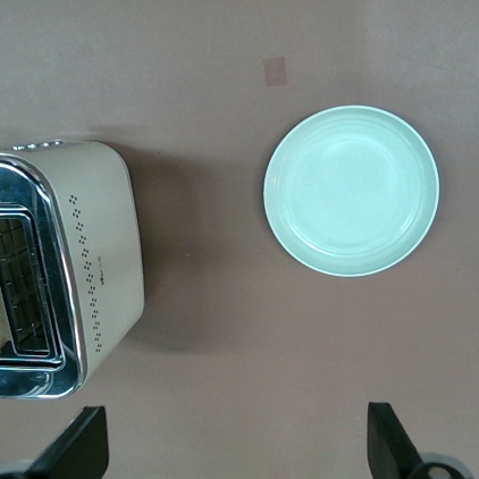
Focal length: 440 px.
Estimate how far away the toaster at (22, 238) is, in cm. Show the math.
Actual size ≈ 24.6 cm
Edge pixels: (9, 149), (47, 397)
Size in pixels = √((47 − 9)² + (397 − 149)²) = 251 px
Distance = focal length × actual size ÷ size in pixels = 440 × 24.6 ÷ 251 = 43.1 cm
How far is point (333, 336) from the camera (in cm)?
59.3
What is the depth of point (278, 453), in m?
0.664
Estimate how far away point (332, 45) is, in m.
0.482
